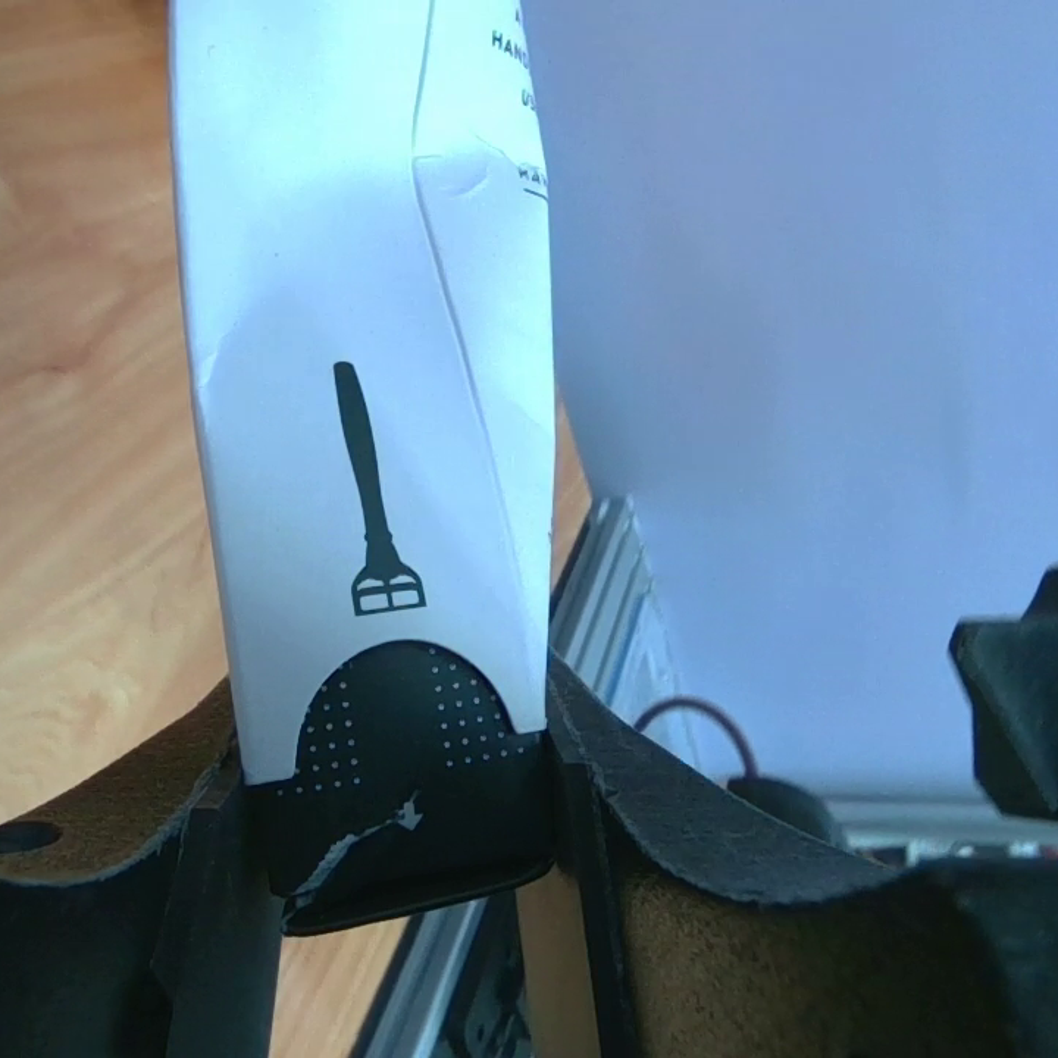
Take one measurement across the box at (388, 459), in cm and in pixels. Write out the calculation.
Physical size ≈ 3.9 cm
Edge pixels: (202, 469), (551, 452)
Apparent size = √((551 − 202)² + (469 − 452)²) = 349 px
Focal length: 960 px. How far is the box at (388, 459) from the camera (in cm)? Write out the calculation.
Depth = focal length × physical size / apparent size = 960 × 3.9 / 349 = 10.7 cm
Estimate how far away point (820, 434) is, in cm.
60.8
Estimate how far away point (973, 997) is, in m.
0.032
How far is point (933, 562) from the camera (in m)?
0.626
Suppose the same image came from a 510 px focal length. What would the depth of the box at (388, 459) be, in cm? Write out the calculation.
Depth = focal length × physical size / apparent size = 510 × 3.9 / 349 = 5.7 cm
